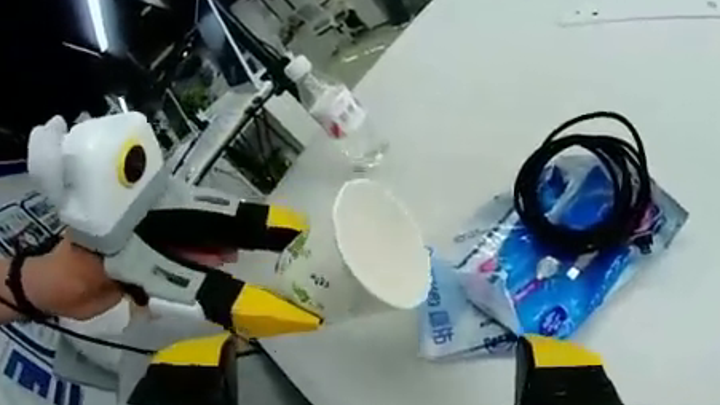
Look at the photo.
Of the bottle and the cup, the more distant from the viewpoint is the bottle.
The estimated distance from the bottle @ x=328, y=99 to the cup @ x=360, y=263 is 290 mm.
The bottle is approximately 54 mm in width.
The cup has a width of 64 mm.
